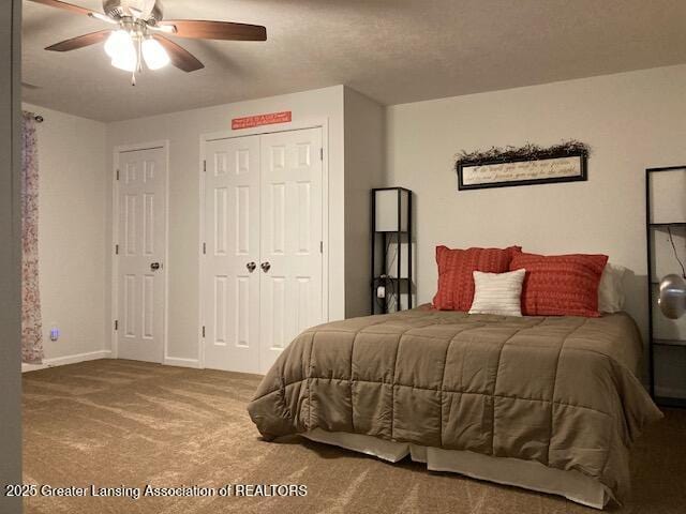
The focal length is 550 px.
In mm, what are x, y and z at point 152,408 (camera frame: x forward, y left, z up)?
(3623, 1251, -998)

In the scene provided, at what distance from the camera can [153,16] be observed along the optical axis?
2775 mm

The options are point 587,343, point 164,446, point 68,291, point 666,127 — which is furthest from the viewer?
point 68,291

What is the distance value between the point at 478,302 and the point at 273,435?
1.63 meters

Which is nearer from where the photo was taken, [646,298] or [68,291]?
[646,298]

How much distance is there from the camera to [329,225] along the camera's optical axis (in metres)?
4.46

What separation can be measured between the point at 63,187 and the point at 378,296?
10.7 feet

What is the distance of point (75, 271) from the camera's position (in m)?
5.44

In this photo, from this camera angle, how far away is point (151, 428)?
3.18 metres

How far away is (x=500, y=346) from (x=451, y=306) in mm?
1527

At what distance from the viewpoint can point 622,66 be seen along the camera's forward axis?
3990mm

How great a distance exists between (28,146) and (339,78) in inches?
113

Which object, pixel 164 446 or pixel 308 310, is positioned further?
pixel 308 310

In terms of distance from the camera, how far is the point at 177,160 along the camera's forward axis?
17.3 ft

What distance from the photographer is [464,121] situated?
4.69 m

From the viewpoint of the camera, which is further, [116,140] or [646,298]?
[116,140]

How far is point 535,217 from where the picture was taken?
14.4ft

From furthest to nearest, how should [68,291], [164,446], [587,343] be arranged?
[68,291], [164,446], [587,343]

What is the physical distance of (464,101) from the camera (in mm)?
4688

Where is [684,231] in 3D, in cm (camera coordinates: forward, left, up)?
(390, -242, 18)

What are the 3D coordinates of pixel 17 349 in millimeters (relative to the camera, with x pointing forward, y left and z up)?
(1022, 604, -172)

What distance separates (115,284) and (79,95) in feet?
6.27

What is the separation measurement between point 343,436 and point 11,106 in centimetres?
219
